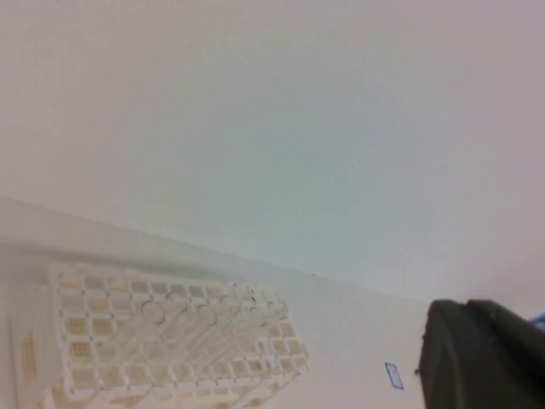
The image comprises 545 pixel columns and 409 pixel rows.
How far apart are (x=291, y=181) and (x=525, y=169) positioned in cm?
26.0

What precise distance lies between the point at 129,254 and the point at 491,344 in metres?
0.398

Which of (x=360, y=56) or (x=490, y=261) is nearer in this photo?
(x=360, y=56)

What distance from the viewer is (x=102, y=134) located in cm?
37.4

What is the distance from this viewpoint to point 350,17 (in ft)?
1.044

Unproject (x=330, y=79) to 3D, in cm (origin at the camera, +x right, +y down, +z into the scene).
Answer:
(4.4, -9.0, 35.5)

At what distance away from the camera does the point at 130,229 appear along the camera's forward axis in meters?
0.473

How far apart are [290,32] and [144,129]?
5.07 inches

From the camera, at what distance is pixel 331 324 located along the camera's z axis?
58.2 cm

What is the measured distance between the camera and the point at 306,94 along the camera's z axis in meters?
0.359

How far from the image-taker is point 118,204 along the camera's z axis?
433mm

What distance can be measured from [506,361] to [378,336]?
1.853ft

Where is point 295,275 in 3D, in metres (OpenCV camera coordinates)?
(0.034, 0.075, 0.595)

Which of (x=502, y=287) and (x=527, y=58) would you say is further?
(x=502, y=287)

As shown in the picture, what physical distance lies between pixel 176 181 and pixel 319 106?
0.126 meters

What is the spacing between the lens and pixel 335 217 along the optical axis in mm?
503

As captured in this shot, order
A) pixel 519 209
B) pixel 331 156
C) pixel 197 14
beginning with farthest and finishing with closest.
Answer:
pixel 519 209 → pixel 331 156 → pixel 197 14

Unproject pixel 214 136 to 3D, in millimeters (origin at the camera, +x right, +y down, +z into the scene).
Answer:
(-38, -54, 375)

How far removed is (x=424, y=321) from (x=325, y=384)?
0.873ft

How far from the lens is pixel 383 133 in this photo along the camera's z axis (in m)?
0.417

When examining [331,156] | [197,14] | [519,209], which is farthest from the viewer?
[519,209]

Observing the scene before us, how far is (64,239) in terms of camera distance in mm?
424
